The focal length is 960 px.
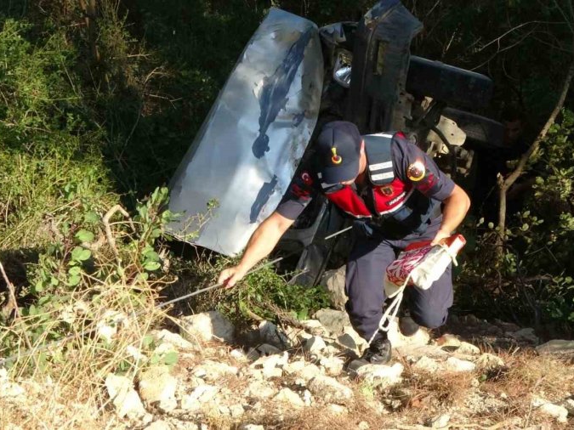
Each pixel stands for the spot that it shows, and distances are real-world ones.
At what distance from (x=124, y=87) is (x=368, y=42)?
2.64 m

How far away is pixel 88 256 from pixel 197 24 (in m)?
4.55

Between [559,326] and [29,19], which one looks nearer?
[559,326]

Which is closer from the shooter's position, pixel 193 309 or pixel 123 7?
pixel 193 309

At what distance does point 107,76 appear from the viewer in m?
7.99

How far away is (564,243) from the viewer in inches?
253

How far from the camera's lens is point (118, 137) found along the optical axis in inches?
290

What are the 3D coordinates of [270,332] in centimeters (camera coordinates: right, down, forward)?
(-9, 67, 547)

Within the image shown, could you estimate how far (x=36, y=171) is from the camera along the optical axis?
22.7ft

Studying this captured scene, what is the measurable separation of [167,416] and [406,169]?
1638mm

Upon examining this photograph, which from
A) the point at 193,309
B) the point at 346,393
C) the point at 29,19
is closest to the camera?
the point at 346,393

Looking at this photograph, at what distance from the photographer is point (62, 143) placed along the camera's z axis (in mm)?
7099

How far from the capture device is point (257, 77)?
6479 mm

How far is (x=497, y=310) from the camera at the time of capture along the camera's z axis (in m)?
6.54

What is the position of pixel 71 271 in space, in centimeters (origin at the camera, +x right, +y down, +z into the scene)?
(-103, 27, 465)

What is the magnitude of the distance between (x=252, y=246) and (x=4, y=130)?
9.86ft

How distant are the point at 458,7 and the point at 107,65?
2.97 metres

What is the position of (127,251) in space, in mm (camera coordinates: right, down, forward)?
(-825, 187, 4996)

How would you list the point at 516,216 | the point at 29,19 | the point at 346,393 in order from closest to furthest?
1. the point at 346,393
2. the point at 516,216
3. the point at 29,19

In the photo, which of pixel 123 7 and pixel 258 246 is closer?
pixel 258 246

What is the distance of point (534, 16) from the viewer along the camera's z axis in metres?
7.37

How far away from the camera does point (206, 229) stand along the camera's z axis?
601cm

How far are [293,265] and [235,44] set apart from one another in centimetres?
282
